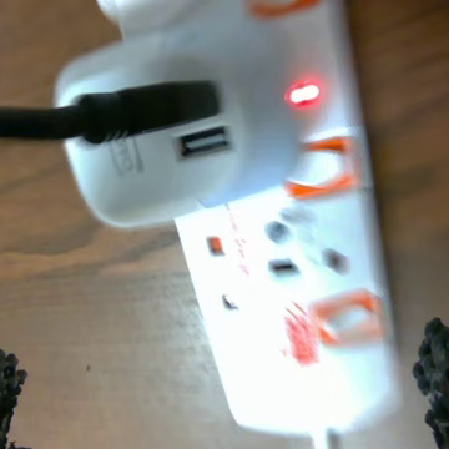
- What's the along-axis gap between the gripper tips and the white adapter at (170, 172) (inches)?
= 1.1
